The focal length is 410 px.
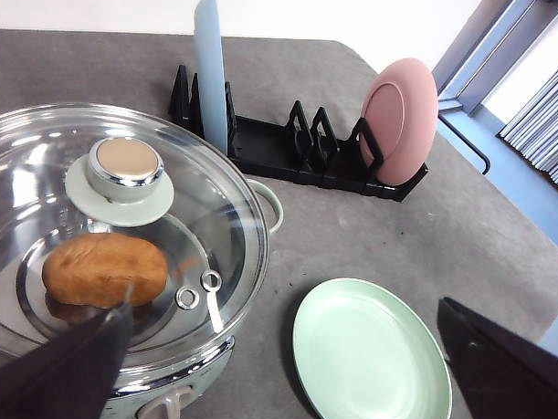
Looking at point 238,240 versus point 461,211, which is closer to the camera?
point 238,240

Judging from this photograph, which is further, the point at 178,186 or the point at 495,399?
the point at 178,186

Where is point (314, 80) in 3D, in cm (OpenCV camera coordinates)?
(7.8, -28.3, 91.0)

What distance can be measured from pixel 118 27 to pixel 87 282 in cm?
56.6

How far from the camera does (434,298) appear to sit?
597mm

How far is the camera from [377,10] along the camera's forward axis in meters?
1.11

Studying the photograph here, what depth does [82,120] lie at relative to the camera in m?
0.37

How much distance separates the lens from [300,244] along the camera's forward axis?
22.43 inches

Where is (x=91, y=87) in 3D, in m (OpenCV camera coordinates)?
(-0.271, -0.177, 0.612)

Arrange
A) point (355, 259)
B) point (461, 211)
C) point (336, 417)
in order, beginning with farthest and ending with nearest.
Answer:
point (461, 211)
point (355, 259)
point (336, 417)

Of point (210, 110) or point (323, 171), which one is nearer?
point (210, 110)

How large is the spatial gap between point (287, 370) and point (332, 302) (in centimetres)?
10.8

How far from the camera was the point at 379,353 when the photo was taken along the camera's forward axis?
49.2cm

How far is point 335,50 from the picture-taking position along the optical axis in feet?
3.52

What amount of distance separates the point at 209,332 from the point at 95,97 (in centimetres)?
44.9

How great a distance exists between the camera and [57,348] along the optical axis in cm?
8.4

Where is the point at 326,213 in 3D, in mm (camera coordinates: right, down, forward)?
(73, 6, 634)

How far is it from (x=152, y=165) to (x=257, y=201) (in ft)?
0.41

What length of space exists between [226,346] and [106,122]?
227 mm

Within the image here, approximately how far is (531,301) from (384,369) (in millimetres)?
361

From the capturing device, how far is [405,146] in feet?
1.99

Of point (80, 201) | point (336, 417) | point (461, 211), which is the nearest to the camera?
point (80, 201)

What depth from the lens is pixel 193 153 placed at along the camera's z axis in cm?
40.9
